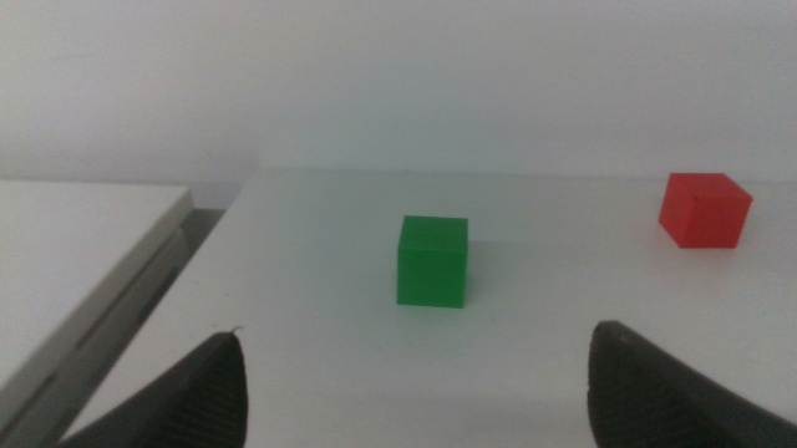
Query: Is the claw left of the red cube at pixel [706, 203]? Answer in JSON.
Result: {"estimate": true}
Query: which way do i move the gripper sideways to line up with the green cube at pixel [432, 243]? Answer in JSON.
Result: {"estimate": "right"}
